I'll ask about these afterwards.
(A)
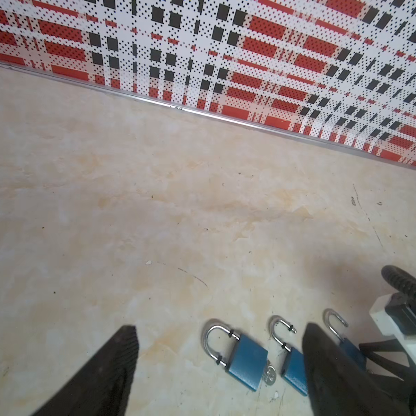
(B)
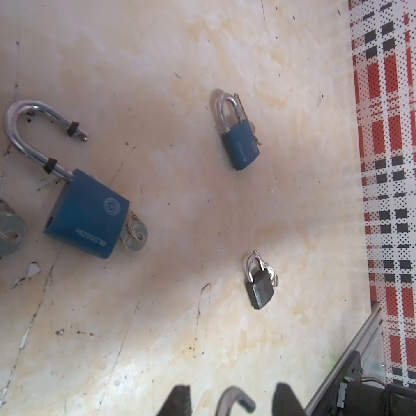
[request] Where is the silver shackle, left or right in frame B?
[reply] left
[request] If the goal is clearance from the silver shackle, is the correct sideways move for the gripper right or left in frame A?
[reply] left
